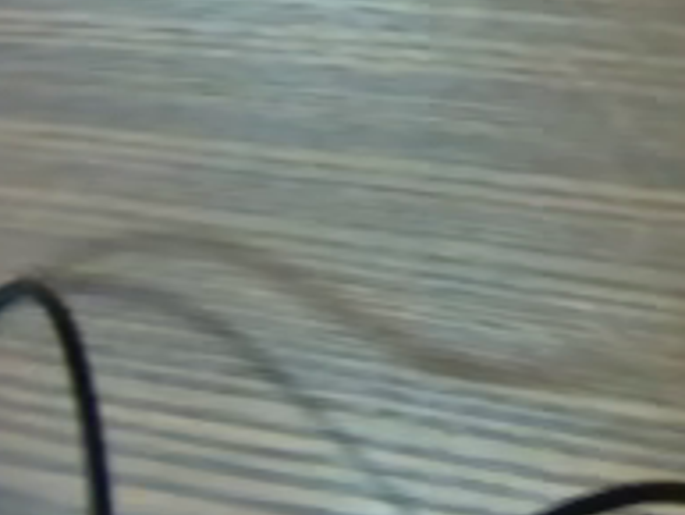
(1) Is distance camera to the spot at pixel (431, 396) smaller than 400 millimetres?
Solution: Yep.
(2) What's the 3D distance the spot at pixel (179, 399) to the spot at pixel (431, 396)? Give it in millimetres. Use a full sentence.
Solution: As the crow flies, the spot at pixel (179, 399) to the spot at pixel (431, 396) is 52 millimetres.
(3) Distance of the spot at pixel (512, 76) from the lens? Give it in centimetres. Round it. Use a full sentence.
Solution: In camera coordinates, the spot at pixel (512, 76) has a depth of 18 centimetres.
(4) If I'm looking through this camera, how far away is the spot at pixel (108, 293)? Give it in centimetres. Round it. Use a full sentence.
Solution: The spot at pixel (108, 293) sits 23 centimetres from the camera.
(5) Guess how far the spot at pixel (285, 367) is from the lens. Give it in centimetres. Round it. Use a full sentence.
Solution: The z-distance from the camera to the spot at pixel (285, 367) is 21 centimetres.
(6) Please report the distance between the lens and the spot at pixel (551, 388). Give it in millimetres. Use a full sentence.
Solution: The range from the camera to the spot at pixel (551, 388) is 187 millimetres.
